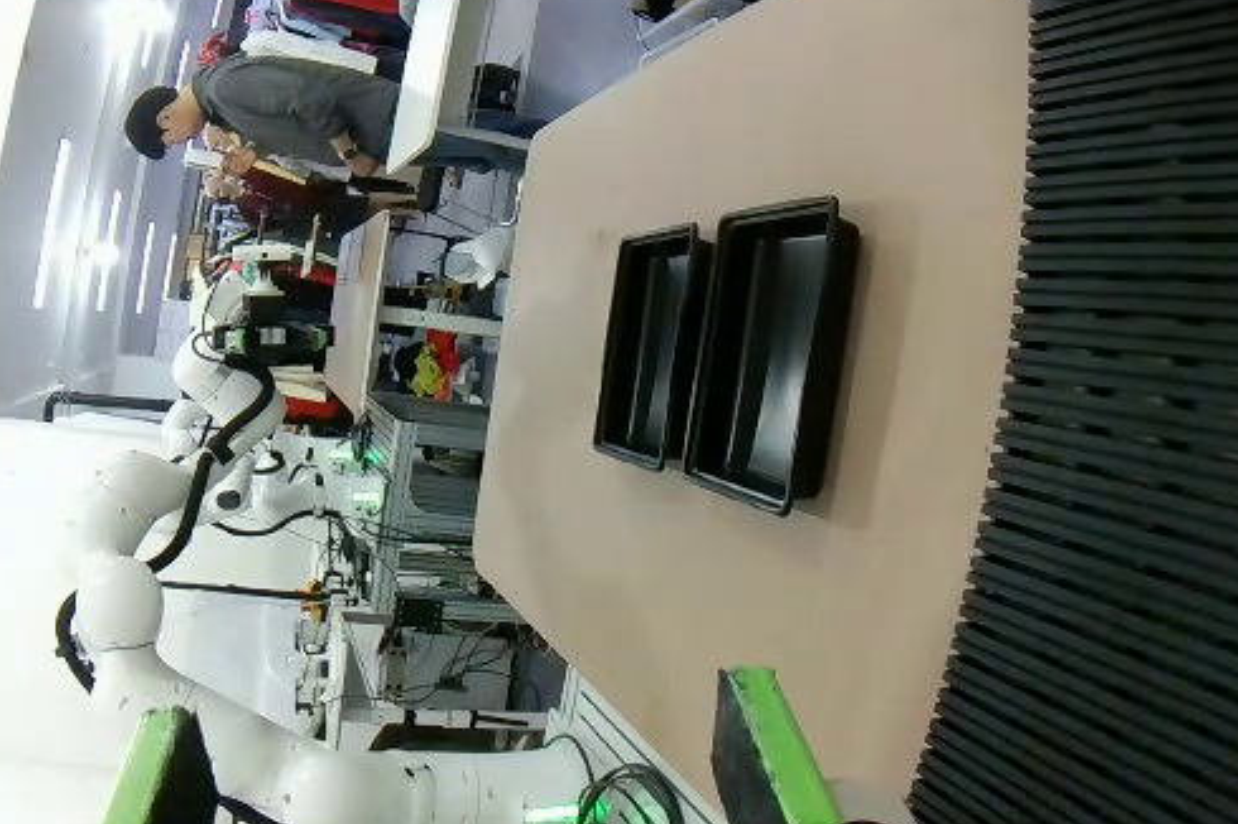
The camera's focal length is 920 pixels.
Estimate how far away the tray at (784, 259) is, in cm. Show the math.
True size ≈ 18.8 cm
Edge pixels: (749, 501), (795, 204)
Size in the image = √((795 − 749)² + (501 − 204)²) = 301 px
Depth = focal length × true size ÷ size in the image = 920 × 18.8 ÷ 301 = 57.5 cm
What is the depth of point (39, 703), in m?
3.99
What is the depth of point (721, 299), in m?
0.62
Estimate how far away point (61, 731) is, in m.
4.04
